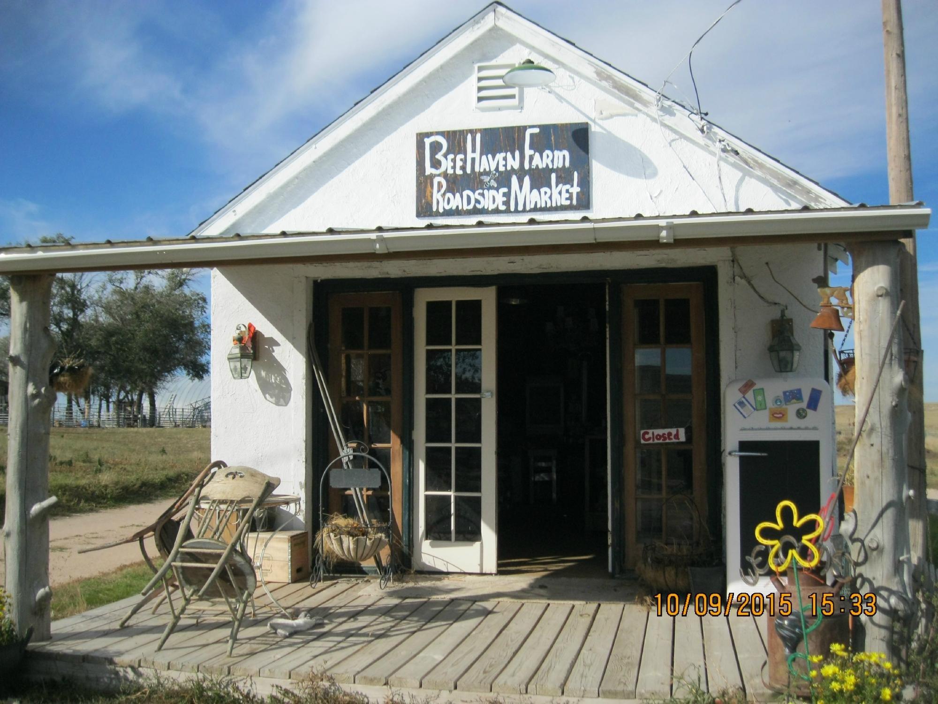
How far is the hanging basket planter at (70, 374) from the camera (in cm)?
515.6
